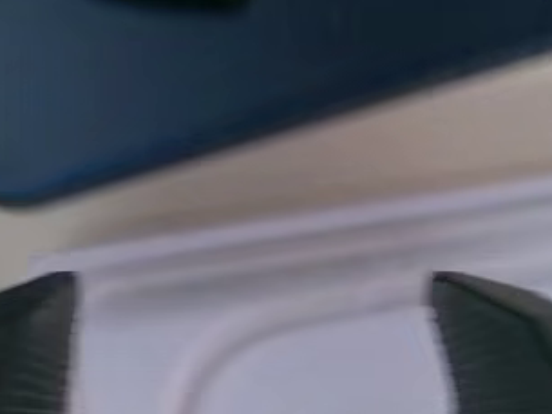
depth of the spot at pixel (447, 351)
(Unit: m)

It's 0.102m away.

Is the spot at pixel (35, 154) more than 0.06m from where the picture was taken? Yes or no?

yes

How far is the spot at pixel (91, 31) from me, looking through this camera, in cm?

Looks like 13.5cm.

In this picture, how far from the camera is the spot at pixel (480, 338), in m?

It's 0.090m away.

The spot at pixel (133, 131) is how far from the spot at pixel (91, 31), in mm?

22mm or so.

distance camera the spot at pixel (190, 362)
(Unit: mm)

Looks like 167mm.

